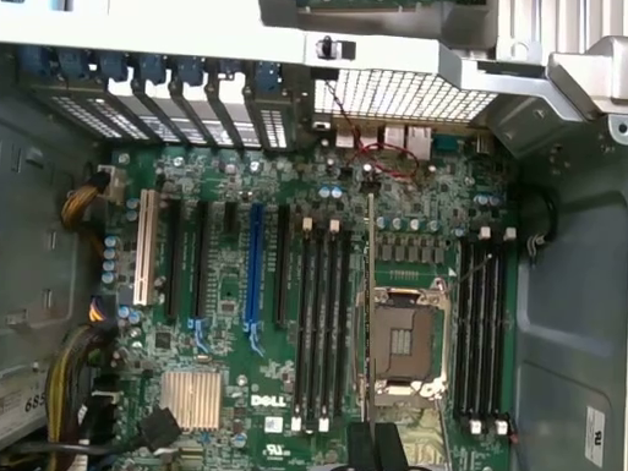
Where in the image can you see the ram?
[371, 299]

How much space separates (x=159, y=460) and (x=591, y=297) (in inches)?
12.79

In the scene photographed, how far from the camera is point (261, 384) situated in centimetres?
36.9

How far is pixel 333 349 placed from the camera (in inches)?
14.55

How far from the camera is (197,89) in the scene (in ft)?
0.903

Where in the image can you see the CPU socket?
(408, 344)

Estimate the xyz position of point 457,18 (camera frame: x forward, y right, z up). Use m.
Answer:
(0.388, 0.115, 0.174)

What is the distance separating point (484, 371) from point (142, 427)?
251mm

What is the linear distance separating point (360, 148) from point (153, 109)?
15.0cm

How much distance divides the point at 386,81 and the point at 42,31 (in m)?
0.177

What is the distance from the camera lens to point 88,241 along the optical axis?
36.4 cm

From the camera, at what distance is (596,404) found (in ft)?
0.858

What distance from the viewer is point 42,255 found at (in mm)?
303

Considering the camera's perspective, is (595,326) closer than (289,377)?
Yes

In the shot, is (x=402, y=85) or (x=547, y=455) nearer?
(x=402, y=85)

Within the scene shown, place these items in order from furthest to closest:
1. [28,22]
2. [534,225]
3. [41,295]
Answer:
[534,225], [41,295], [28,22]

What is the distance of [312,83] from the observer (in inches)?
11.52

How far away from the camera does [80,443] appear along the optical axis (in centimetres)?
28.7

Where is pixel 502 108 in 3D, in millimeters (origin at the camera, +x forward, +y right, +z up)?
(306, 121, 81)
